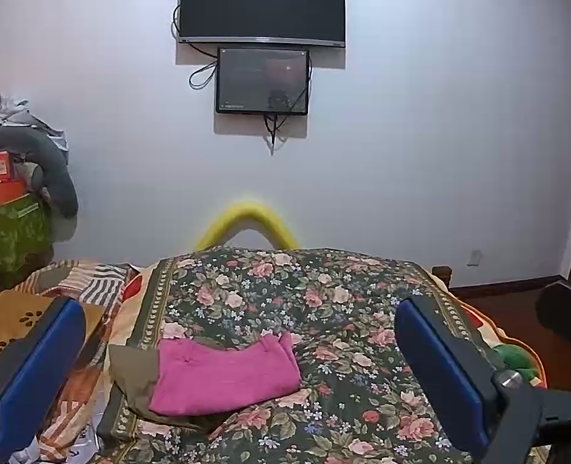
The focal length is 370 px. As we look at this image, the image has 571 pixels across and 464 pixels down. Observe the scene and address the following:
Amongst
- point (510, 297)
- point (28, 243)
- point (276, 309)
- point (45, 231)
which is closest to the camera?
point (276, 309)

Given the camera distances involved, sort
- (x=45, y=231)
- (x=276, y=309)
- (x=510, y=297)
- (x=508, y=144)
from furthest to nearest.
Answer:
(x=510, y=297) → (x=508, y=144) → (x=45, y=231) → (x=276, y=309)

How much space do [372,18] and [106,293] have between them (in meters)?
1.588

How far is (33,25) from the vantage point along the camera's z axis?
133.2 centimetres

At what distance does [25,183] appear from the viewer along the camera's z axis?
1359 mm

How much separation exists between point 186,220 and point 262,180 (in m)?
0.408

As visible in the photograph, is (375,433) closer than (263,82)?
Yes

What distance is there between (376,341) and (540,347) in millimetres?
1428

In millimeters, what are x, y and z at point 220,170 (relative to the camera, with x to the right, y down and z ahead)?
(-292, -279, 1661)

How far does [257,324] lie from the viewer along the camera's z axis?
2.750 ft

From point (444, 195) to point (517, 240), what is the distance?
67.1 centimetres

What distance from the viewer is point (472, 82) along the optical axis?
1.642 meters

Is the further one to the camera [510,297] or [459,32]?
[510,297]

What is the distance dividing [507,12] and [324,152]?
137.0 centimetres

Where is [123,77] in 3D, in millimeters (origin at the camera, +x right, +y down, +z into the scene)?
(-733, -704, 1481)

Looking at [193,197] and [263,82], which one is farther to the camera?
[193,197]

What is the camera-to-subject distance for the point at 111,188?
5.363ft

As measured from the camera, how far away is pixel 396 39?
5.065ft

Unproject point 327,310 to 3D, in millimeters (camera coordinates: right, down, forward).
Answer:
(103, 189, 883)

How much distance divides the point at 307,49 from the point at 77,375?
1.462 meters

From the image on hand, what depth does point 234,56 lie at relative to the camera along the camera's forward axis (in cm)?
143.6

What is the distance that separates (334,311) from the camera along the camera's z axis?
34.69 inches

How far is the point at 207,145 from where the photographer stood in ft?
5.315
